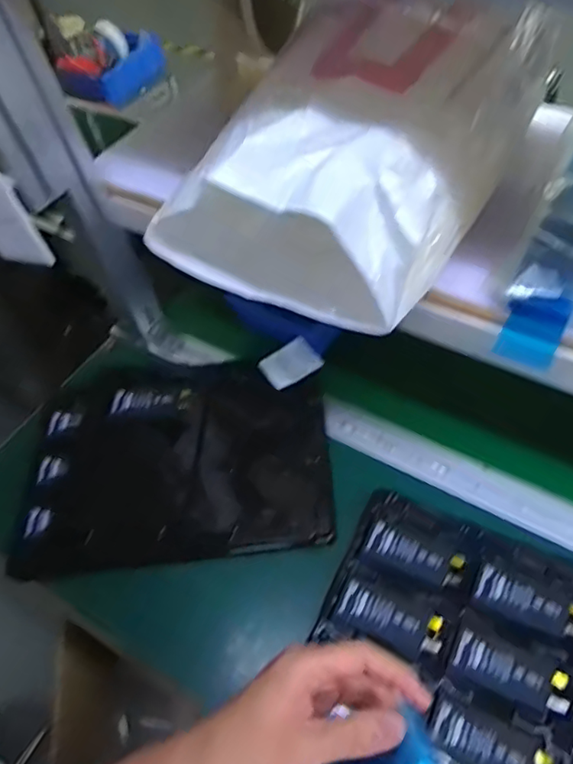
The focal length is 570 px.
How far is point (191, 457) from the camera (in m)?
0.627
